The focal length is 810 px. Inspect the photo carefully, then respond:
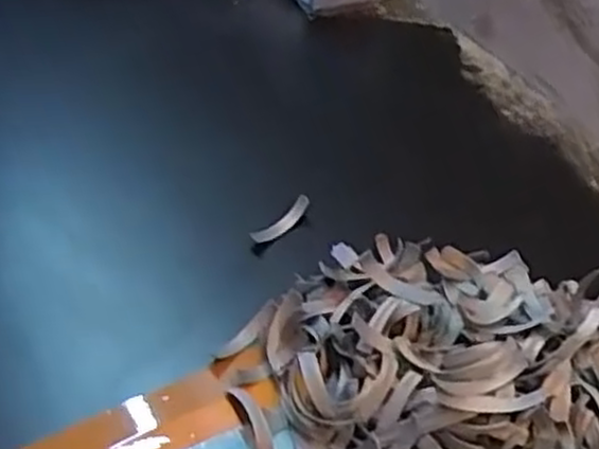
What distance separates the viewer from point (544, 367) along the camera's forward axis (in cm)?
40.5

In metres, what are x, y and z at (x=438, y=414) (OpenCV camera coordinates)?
(0.068, 0.093, 0.397)

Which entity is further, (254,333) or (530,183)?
(530,183)

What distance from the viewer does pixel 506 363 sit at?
40.6 cm

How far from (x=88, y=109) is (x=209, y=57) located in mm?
148

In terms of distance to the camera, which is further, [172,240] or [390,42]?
[172,240]

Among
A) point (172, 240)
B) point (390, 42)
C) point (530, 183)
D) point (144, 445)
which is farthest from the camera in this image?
point (172, 240)

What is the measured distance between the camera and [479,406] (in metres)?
0.394

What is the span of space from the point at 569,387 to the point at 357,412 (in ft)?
0.350

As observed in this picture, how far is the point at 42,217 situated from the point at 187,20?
0.967 ft

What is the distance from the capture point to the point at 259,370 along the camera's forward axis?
1.501 ft

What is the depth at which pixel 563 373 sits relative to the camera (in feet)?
1.334

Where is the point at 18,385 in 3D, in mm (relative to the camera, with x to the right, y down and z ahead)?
(-316, 182, 902)

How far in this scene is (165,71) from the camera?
78.6 cm

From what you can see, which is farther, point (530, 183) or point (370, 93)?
point (370, 93)

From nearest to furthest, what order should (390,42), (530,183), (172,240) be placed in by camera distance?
(530,183), (390,42), (172,240)

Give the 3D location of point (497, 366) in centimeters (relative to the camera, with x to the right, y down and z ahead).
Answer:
(9.9, 7.1, 40.5)

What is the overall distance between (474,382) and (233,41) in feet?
1.476

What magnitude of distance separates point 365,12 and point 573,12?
0.683 feet

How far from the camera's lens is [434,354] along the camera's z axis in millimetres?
424

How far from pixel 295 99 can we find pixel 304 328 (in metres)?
0.392

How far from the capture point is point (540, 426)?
0.401 meters

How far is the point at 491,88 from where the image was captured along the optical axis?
2.308 feet
